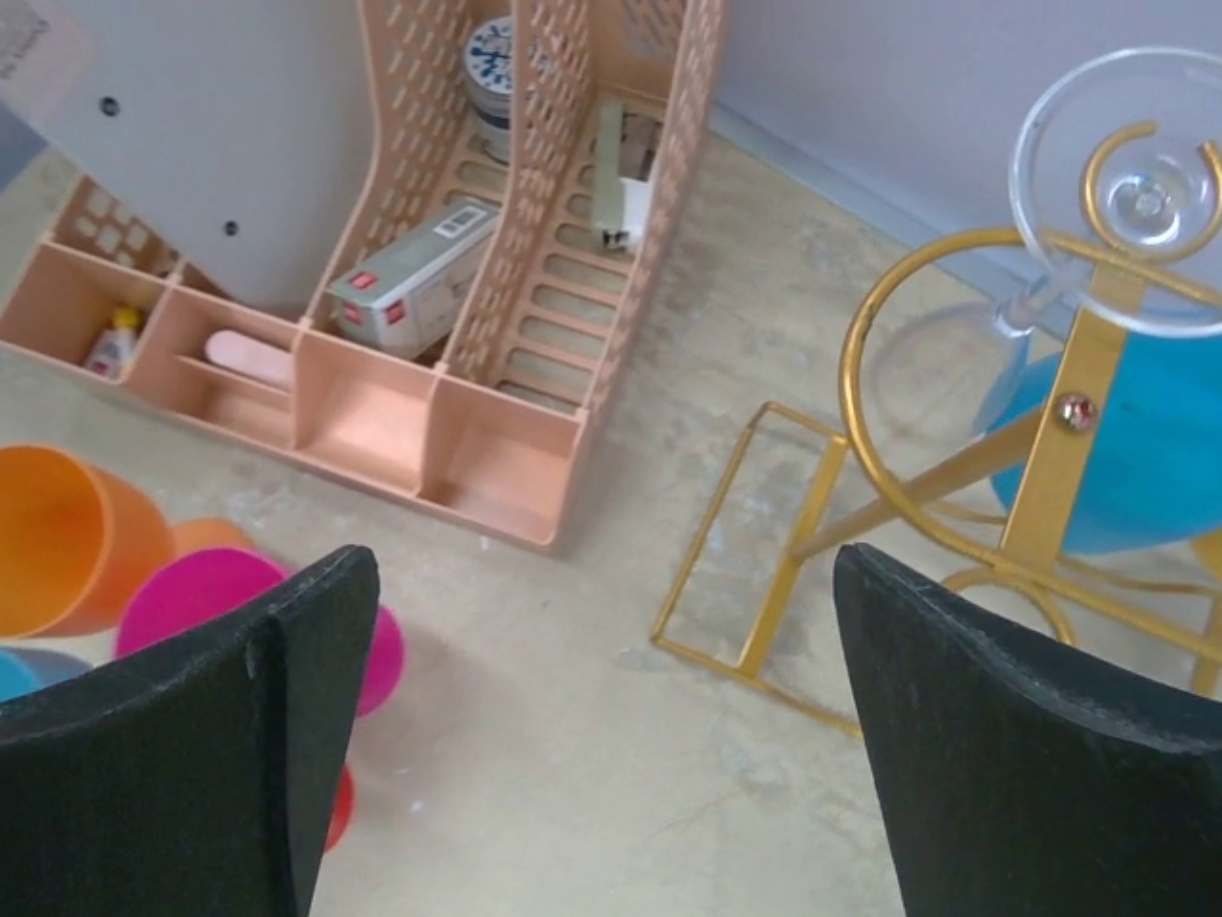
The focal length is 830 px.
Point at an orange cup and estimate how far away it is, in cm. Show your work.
Location: (42, 539)
Edge pixels: (43, 447), (43, 635)
Span in the image = 635 - 447 = 188 px
Physical span ≈ 8.7 cm
Distance = focal length · physical span / span in the image = 830 · 8.7 / 188 = 38.4 cm
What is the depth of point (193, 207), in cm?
40.9
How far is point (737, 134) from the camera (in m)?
0.577
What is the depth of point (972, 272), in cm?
55.4
